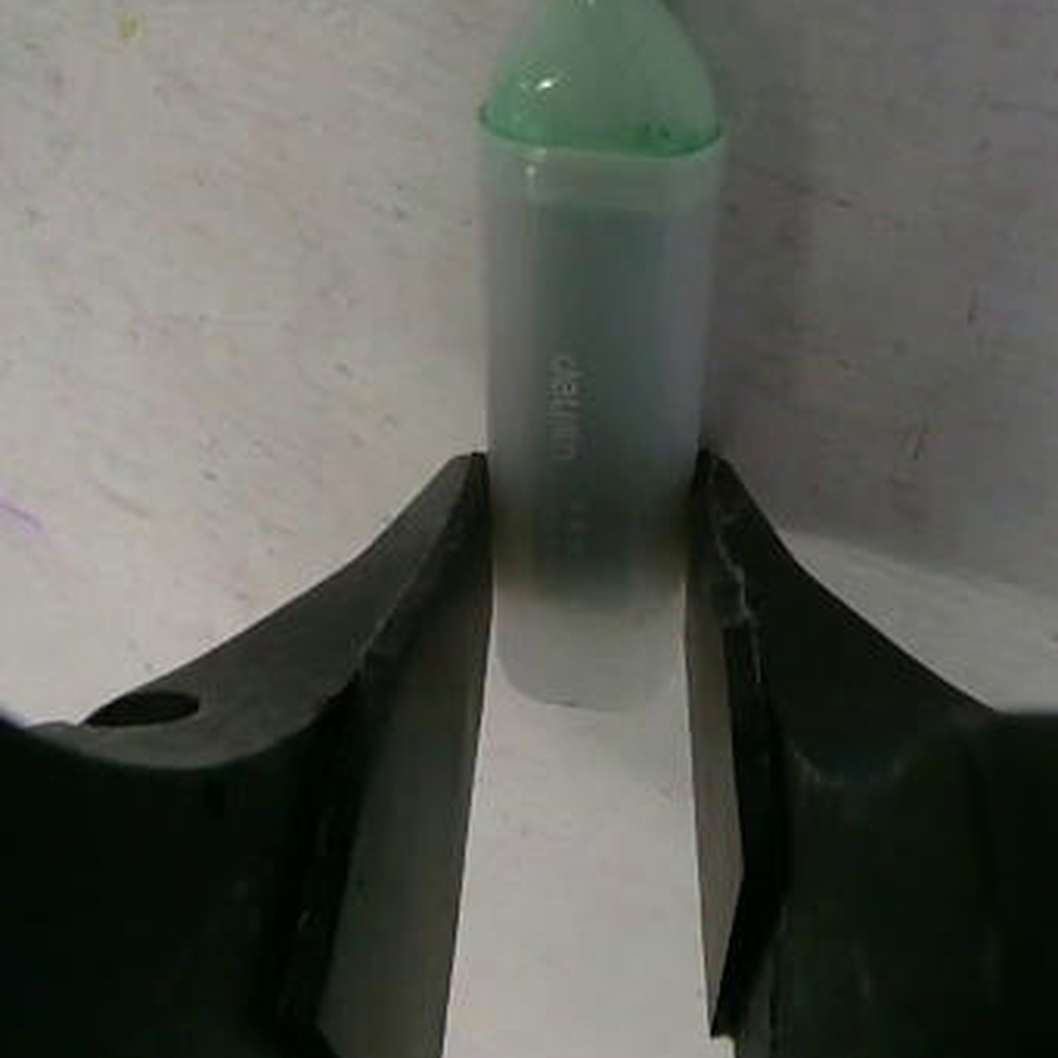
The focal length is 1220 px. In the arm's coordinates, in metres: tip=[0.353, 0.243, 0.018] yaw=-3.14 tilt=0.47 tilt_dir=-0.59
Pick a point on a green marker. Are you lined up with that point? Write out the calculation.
Green marker: pixel (600, 119)
Going straight down, the gripper lands at: (594, 488)
Gap right in the image ≈ 0.006 m
Gap up in the image ≈ 0.054 m
Image right, in the arm's axes = (cos(yaw), sin(yaw)) = (cos(-3.14), sin(-3.14)) = (-1.000, -0.002)
Image up, in the arm's axes = (-sin(yaw), cos(yaw)) = (0.002, -1.000)
Move = gap right × image right + gap up × image up = 0.006 × (-1.000, -0.002) + 0.054 × (0.002, -1.000) = (-0.006, -0.054) m
New position = tip + move = (0.353, 0.243) + (-0.006, -0.054) = (0.347, 0.189) m
Distance to move = √((-0.006)² + (-0.054)²) = 0.054 m
Lined up (within 0.02 m)? 0.054 ≥ 0.02, so no
